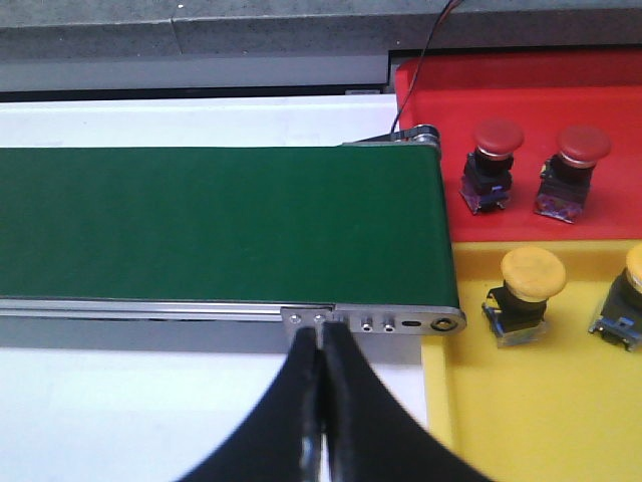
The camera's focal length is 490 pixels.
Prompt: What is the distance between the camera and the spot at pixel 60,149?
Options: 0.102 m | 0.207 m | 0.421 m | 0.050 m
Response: 0.421 m

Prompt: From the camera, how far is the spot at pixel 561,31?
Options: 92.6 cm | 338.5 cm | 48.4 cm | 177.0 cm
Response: 48.4 cm

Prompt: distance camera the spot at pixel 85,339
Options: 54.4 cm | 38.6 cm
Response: 38.6 cm

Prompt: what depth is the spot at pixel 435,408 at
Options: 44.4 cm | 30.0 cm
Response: 30.0 cm

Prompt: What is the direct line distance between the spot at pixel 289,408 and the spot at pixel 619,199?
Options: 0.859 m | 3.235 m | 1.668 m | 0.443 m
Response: 0.443 m

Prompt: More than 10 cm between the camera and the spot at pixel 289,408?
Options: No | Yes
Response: No

